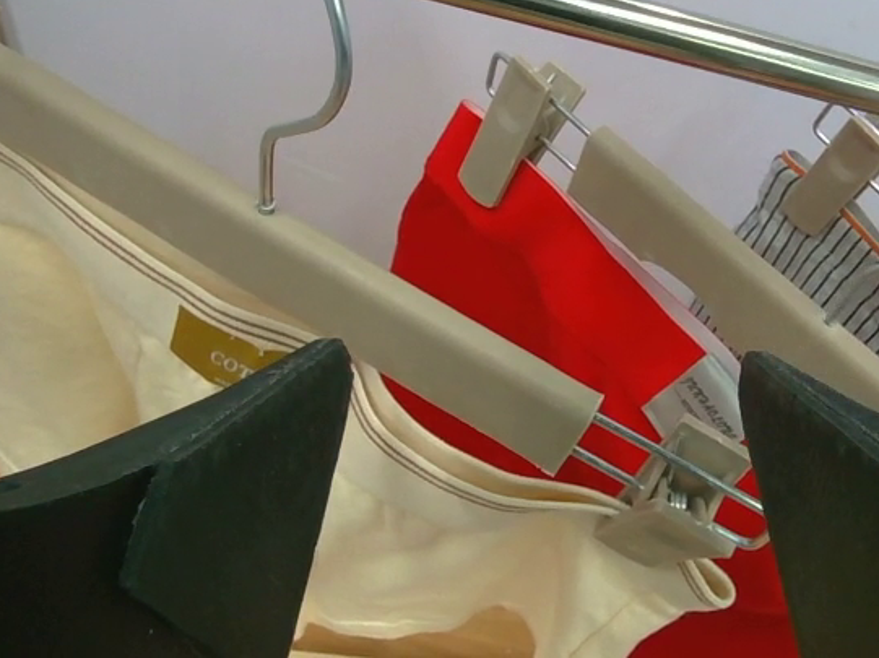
- Which way, left or right, should you tell someone standing in front of the camera and facing it to turn so the cream cloth at (56, 296) is straight ahead?
- right
- If you stood in front of the camera looking at it, would the clip at (860, 153) be on your left?
- yes
